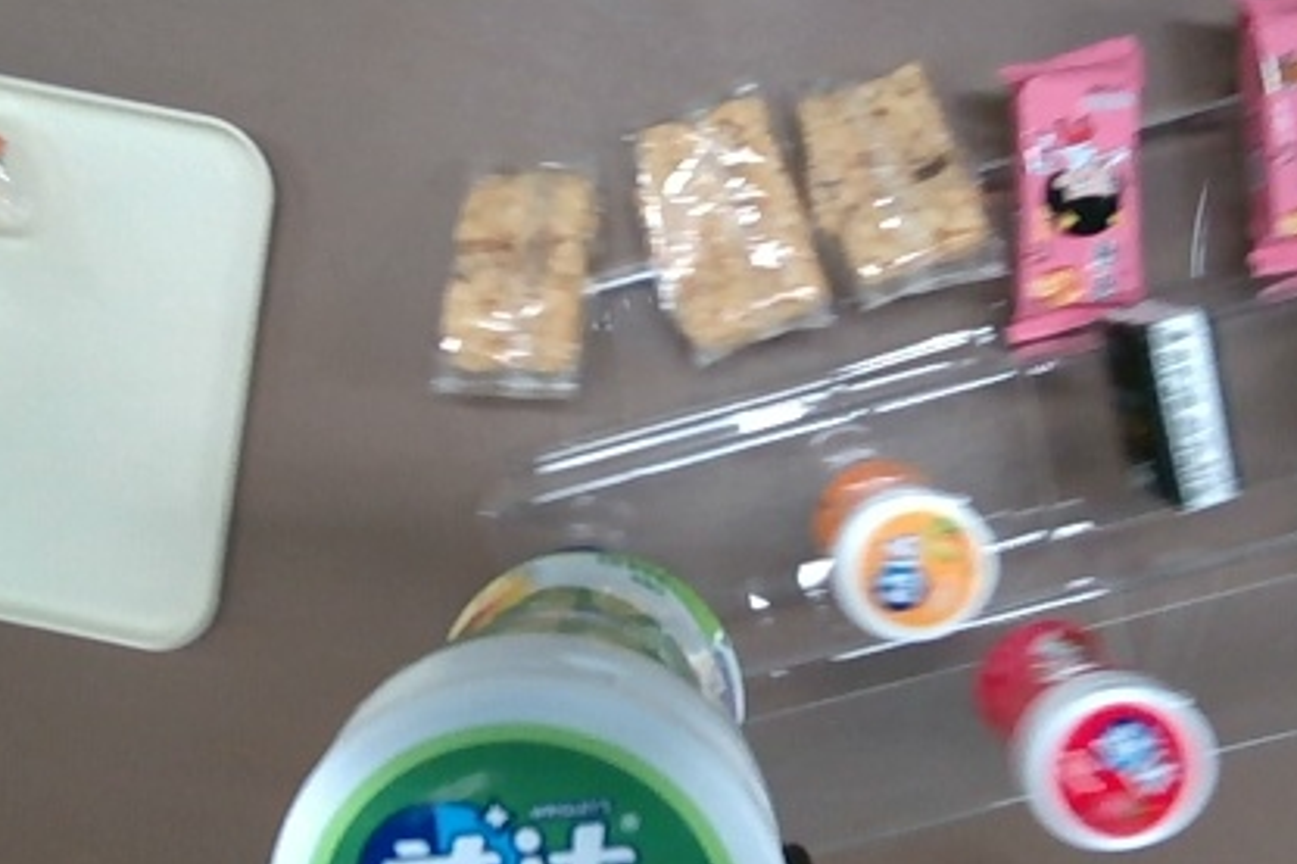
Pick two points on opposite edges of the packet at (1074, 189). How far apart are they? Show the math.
Physical span ≈ 11.4 cm
Endpoints: (1072, 55), (1078, 326)
Span in the image = √((1078 − 1072)² + (326 − 55)²) = 271 px
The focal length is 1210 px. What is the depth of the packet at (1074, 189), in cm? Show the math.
Depth = focal length × physical span / span in the image = 1210 × 11.4 / 271 = 50.9 cm
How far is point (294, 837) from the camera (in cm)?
12.2
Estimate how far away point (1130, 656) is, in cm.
60.2
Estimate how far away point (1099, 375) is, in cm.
57.9
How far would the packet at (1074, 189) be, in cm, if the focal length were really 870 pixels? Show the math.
Depth = focal length × physical span / span in the image = 870 × 11.4 / 271 = 36.6 cm
